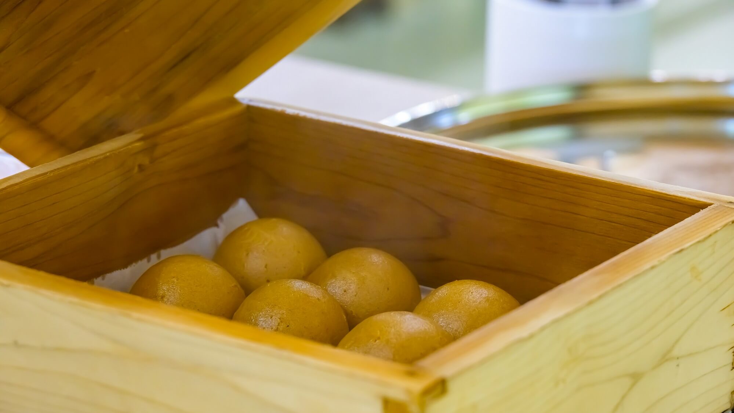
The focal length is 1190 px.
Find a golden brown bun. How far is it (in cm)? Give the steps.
Location: (367, 283)
Edge pixels: (312, 272), (419, 293)
Apparent size = sqrt((419 - 312)**2 + (293 - 272)**2) = 109 px
True size ~ 5.6 cm
Depth = focal length * true size / apparent size = 1190 * 5.6 / 109 = 61.1 cm
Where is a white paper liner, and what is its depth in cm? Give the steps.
Location: (192, 245)
Edge pixels: (92, 281), (427, 286)
Apparent size = sqrt((427 - 92)**2 + (286 - 281)**2) = 335 px
True size ~ 19.2 cm
Depth = focal length * true size / apparent size = 1190 * 19.2 / 335 = 68.2 cm
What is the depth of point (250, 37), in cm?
66.1
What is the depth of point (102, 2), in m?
0.59
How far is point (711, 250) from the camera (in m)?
0.53
